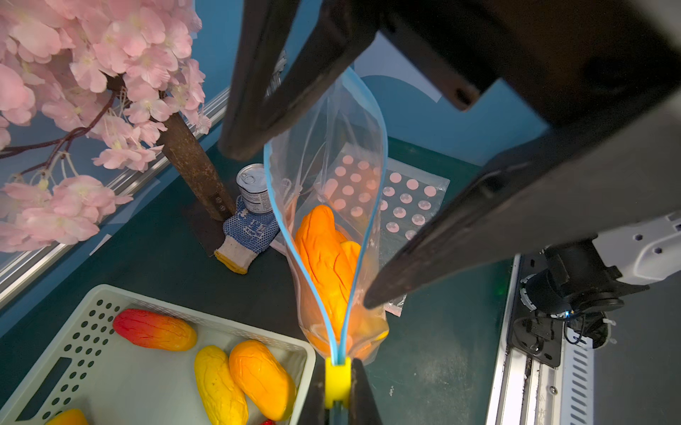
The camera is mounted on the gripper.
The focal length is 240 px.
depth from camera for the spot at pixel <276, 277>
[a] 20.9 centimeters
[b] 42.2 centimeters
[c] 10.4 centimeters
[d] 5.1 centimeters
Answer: [b] 42.2 centimeters
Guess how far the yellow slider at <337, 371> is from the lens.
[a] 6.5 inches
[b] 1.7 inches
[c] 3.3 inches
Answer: [c] 3.3 inches
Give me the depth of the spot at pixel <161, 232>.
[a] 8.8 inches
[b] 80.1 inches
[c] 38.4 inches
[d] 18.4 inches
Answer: [d] 18.4 inches
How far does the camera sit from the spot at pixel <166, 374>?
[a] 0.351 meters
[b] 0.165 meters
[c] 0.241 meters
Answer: [a] 0.351 meters
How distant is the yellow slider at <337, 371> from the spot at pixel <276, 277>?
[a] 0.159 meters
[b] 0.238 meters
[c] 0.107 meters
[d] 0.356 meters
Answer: [d] 0.356 meters
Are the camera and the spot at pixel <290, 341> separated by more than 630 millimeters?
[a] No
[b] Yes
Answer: [a] No
